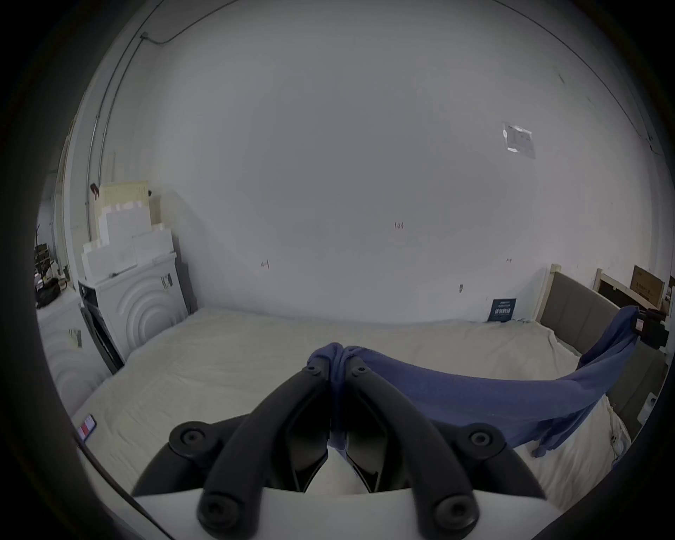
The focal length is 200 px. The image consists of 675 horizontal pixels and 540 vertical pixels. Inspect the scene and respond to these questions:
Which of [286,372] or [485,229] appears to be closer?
[286,372]

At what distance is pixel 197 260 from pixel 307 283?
0.746 metres

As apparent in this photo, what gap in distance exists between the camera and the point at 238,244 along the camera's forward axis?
0.970 m

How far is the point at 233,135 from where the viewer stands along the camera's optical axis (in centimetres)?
79.1

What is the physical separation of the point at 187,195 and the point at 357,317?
123.4 centimetres

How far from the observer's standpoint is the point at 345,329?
2.937ft

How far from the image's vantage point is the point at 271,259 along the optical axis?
0.964 m

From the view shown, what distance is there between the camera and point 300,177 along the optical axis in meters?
0.823

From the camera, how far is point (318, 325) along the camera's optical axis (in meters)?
0.919

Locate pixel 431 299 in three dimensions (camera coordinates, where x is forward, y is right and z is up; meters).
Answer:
(0.897, 0.456, -0.138)

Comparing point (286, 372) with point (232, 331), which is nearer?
point (286, 372)

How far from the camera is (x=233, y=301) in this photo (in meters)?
1.085

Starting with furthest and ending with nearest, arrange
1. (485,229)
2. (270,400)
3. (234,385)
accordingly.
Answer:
(485,229) → (234,385) → (270,400)

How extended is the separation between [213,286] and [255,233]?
0.482 meters

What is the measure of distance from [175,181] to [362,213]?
120.8 centimetres

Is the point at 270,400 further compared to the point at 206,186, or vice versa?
the point at 206,186

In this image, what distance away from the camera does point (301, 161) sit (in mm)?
800

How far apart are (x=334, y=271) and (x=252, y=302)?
0.516 m

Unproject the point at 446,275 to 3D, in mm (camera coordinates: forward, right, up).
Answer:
(853, 512, -24)

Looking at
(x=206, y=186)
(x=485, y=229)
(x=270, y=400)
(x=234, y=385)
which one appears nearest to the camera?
(x=270, y=400)

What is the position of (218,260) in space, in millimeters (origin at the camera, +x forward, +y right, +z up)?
(1023, -697, 61)

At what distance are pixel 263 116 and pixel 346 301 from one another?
1018mm

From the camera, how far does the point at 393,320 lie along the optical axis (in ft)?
3.141
